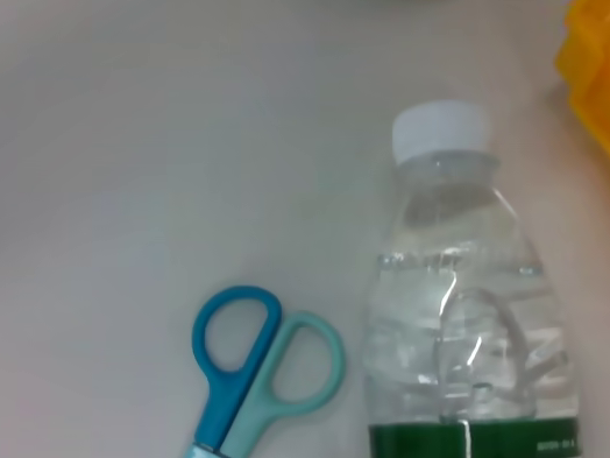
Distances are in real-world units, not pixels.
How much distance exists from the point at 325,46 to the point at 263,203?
0.07 metres

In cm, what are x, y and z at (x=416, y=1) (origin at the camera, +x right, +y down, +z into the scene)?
(4.2, -8.6, 27.1)

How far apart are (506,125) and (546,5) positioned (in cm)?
5.1

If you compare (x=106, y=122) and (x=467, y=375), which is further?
(x=106, y=122)

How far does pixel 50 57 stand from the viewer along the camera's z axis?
0.898 ft

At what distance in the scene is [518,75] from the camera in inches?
10.27

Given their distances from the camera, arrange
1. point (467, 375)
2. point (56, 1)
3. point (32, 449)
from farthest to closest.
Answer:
1. point (56, 1)
2. point (32, 449)
3. point (467, 375)

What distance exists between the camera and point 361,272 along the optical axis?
0.24 metres

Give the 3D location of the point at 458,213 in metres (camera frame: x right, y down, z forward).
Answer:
(0.047, -0.005, 0.214)

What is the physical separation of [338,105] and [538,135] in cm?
7.3

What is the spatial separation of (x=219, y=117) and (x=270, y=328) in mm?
82

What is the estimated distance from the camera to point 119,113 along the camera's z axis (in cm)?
26.6

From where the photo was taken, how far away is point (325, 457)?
229mm

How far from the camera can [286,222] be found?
0.25 meters

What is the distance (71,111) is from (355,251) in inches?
4.64

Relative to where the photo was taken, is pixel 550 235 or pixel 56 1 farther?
pixel 56 1

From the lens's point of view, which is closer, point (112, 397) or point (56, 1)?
point (112, 397)

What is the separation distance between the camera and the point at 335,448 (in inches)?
9.04

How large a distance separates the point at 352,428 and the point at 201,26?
159mm

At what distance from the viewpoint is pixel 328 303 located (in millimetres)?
242

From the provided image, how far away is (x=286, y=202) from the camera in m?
0.25

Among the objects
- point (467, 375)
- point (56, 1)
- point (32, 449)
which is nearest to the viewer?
point (467, 375)

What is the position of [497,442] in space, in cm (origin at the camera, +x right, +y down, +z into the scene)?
(4.9, 5.4, 17.8)
